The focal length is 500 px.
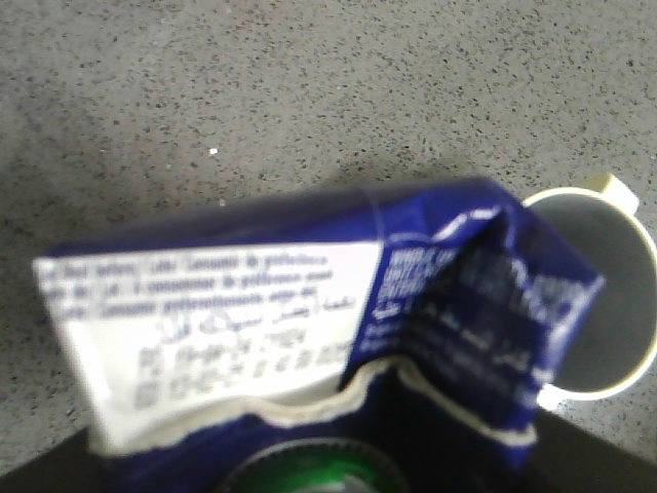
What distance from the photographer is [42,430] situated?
0.800 feet

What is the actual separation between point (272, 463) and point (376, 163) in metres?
0.245

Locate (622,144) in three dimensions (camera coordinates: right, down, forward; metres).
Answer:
(0.192, -0.052, 0.333)

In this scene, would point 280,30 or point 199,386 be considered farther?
point 280,30

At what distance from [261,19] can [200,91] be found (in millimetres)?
59

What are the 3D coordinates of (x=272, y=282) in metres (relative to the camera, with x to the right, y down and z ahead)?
(-0.007, 0.007, 0.061)

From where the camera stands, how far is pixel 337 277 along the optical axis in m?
0.065

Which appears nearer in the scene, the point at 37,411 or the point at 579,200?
the point at 579,200

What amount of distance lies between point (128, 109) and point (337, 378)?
24.9 centimetres

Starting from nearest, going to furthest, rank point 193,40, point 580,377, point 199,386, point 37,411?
point 199,386
point 580,377
point 37,411
point 193,40

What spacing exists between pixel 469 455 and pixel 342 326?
25mm

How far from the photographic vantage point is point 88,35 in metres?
0.282

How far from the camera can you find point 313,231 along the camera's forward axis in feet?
0.203

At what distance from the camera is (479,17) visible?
330 millimetres

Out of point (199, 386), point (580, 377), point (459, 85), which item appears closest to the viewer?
point (199, 386)

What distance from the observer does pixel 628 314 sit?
8.56 inches

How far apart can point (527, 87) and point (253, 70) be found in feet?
0.576

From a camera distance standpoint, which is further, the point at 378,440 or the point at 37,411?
the point at 37,411

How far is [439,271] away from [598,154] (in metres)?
0.304

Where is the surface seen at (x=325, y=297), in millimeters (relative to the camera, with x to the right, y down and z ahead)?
(0, 10, 66)

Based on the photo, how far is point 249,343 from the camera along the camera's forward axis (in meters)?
0.064

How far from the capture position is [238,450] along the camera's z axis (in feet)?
0.226

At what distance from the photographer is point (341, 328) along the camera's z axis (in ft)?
0.230
